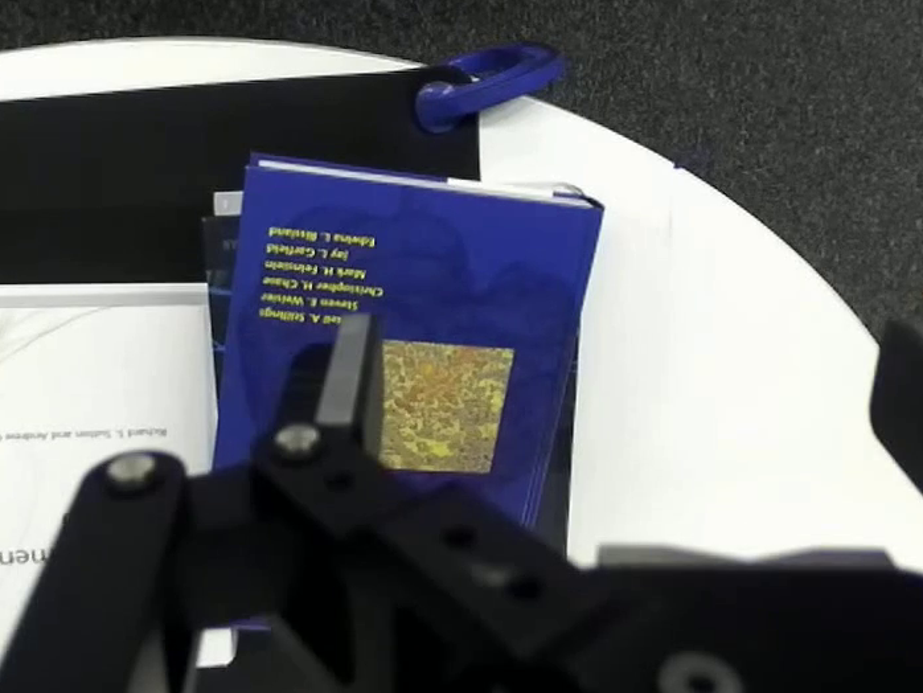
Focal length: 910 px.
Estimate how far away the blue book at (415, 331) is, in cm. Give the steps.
Physical span: about 18.3 cm
Edges: (230, 297), (572, 361)
Span in the image = sqrt((572 - 230)^2 + (361 - 297)^2) = 348 px
Distance = focal length * physical span / span in the image = 910 * 18.3 / 348 = 47.9 cm
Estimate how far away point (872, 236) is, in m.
1.437
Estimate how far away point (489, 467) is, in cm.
50.0
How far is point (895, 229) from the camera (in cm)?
144.1
